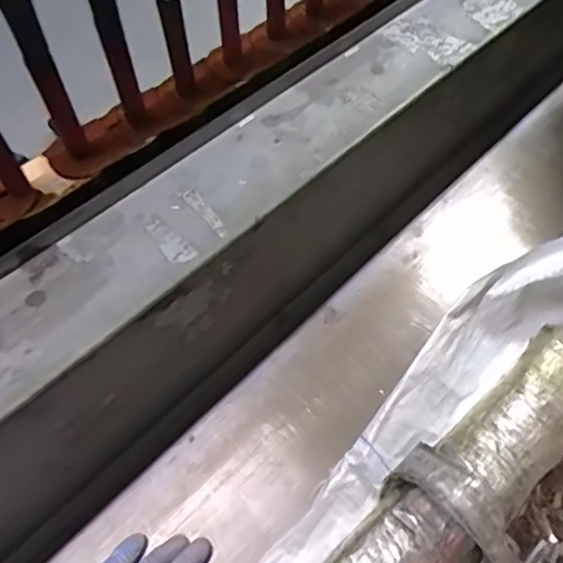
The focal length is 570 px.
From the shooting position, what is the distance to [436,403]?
0.524 m

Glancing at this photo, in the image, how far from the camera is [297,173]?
0.458 meters

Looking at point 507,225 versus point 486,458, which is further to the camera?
point 507,225

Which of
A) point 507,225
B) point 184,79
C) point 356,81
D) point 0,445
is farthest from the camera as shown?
point 507,225

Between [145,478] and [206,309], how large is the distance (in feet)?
0.556

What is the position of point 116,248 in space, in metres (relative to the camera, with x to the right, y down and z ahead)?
(-0.121, -0.025, 0.431)

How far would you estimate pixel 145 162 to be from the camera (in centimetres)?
45.2

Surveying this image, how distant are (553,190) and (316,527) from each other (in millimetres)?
467

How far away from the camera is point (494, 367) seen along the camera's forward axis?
0.560 meters

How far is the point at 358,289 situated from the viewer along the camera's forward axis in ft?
1.972

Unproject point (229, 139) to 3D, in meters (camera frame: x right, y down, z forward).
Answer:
(-0.044, -0.121, 0.480)

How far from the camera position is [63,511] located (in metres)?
0.506

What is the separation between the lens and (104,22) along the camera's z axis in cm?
39.9

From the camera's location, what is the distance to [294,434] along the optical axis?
0.538 meters

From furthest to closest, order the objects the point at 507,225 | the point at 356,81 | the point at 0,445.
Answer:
the point at 507,225
the point at 356,81
the point at 0,445

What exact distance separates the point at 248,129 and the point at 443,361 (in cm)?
27.6

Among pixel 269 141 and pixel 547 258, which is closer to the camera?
pixel 269 141

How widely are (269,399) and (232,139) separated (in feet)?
0.802

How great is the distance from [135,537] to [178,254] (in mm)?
243

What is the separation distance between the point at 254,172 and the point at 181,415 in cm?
23.7

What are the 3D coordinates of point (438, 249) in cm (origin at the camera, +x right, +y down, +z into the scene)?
(17.5, -3.6, 62.1)

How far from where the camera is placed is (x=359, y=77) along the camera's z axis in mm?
511

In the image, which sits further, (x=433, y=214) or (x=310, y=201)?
(x=433, y=214)
